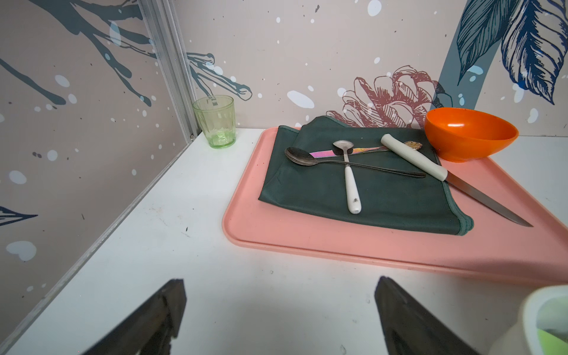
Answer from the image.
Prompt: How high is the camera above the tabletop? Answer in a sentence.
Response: The camera is at 200 millimetres.

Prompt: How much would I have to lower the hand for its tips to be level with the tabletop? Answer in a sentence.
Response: The drop is 102 millimetres.

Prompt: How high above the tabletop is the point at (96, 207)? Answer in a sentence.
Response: Its height is 0 millimetres.

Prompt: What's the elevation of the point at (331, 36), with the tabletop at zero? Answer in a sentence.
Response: It's 158 millimetres up.

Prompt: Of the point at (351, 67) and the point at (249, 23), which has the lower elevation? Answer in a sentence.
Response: The point at (351, 67) is lower.

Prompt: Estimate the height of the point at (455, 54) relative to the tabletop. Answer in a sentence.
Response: It's 119 millimetres up.

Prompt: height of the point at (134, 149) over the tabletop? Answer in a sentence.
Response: Its height is 30 millimetres.

